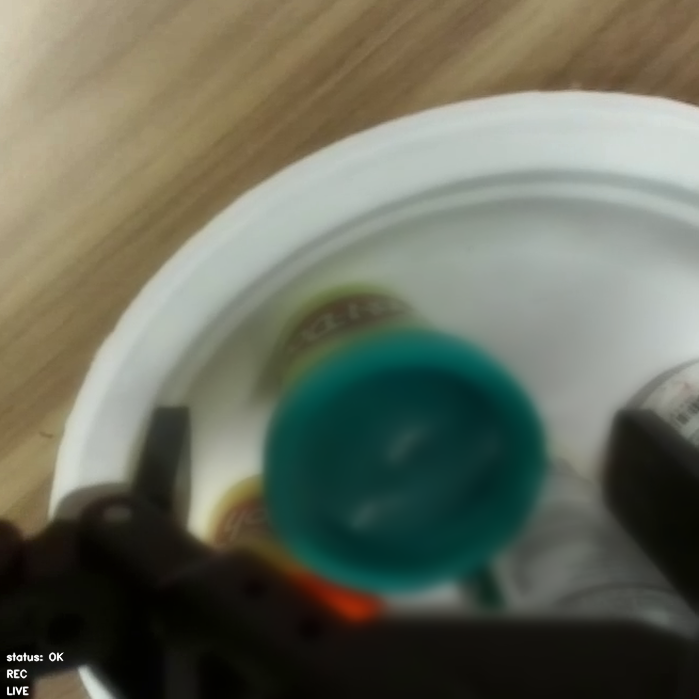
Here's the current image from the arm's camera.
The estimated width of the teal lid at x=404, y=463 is 5.1 cm.
